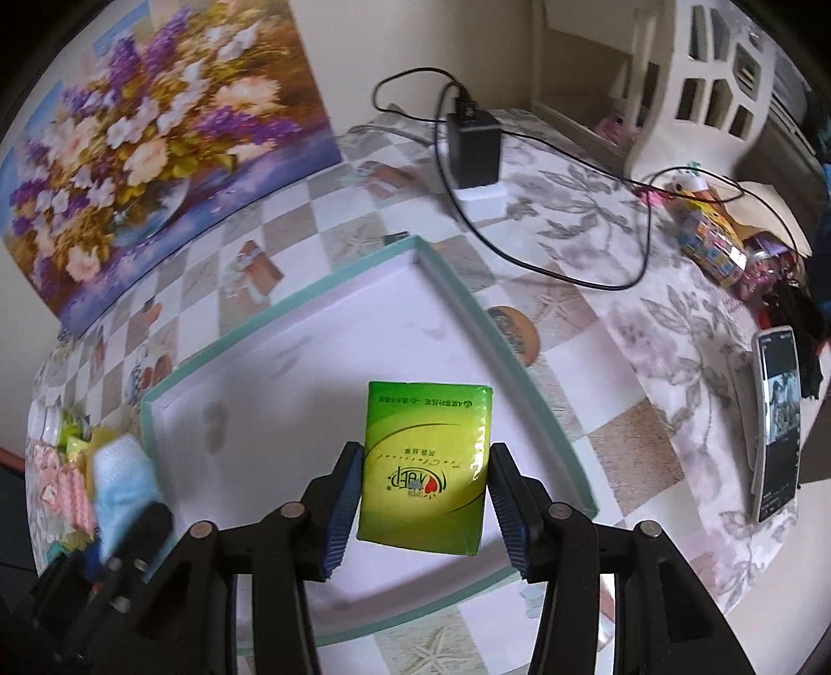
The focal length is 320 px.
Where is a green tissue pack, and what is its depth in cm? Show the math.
Position in the image: (426, 468)
Opposite edges: (363, 462), (487, 471)
Span in pixels = √((487 - 363)² + (471 - 462)²) = 124 px
Actual span ≈ 4.5 cm
Distance = focal length · actual span / span in pixels = 320 · 4.5 / 124 = 11.6 cm
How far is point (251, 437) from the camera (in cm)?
21.4
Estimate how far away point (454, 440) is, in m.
0.108
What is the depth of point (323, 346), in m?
0.236
